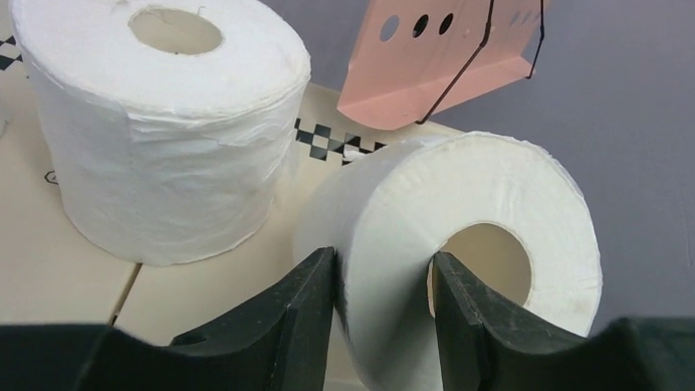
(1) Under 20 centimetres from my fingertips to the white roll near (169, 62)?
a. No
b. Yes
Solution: b.
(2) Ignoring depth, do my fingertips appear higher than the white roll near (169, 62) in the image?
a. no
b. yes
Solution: a.
